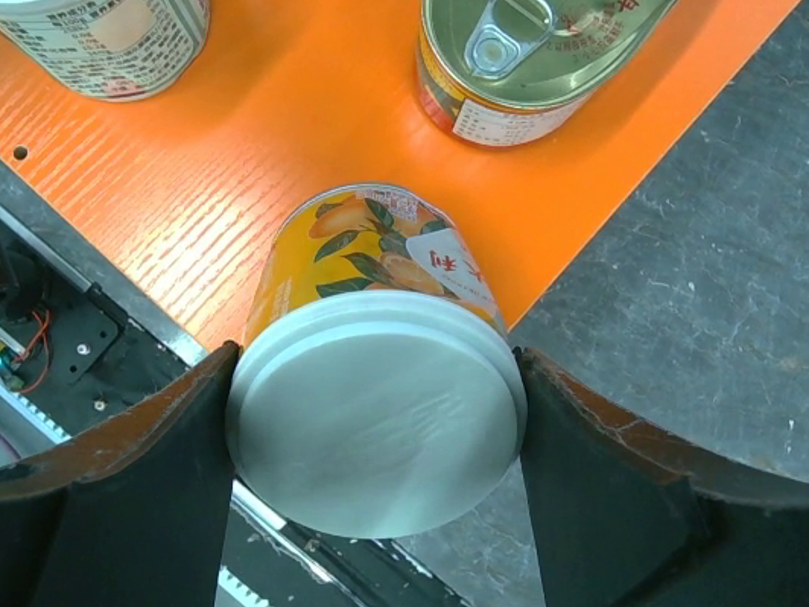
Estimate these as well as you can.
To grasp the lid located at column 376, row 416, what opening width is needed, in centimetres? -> About 6.1 cm
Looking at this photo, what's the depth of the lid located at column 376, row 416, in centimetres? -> About 11.9 cm
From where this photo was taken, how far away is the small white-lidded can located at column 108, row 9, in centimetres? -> About 15.7 cm
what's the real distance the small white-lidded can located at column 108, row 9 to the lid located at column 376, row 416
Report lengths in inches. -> About 5.1 in
